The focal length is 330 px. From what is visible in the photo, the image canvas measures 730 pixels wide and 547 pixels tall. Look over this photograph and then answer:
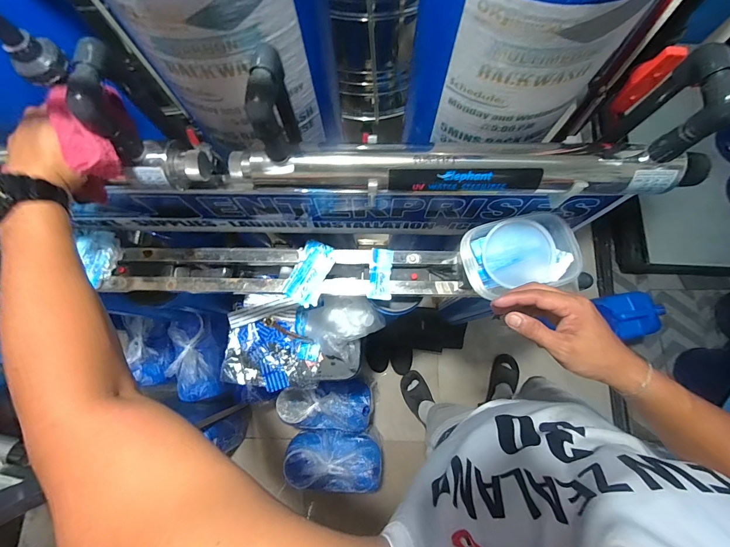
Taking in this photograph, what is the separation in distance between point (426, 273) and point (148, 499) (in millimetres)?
513

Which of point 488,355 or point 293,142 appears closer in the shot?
point 293,142

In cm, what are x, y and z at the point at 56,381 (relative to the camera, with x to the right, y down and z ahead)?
(-24.6, 8.6, 26.5)

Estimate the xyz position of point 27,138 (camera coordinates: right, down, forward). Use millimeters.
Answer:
(-361, -145, 356)

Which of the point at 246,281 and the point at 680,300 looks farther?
the point at 680,300

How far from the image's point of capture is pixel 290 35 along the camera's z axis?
383mm

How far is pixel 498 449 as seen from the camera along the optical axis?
1.255 ft

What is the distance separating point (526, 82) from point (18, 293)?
1.823ft

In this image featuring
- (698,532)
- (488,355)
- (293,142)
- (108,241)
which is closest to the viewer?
(698,532)

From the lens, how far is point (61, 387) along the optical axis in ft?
0.870

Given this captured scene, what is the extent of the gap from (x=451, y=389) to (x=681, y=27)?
1368 mm

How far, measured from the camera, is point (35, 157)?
1.149 ft

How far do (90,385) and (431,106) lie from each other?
0.517 metres

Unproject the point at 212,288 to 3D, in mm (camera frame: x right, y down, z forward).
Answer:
(-275, 28, 601)

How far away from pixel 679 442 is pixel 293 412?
3.257 feet

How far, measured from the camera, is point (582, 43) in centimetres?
33.7

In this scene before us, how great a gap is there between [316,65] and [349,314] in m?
0.455

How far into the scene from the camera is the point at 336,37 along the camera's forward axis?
49.33 inches

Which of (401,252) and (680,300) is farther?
(680,300)

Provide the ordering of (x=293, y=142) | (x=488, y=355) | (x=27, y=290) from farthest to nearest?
1. (x=488, y=355)
2. (x=293, y=142)
3. (x=27, y=290)

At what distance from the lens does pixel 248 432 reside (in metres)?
1.462

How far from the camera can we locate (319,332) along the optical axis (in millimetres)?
750

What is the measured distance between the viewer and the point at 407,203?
521 millimetres
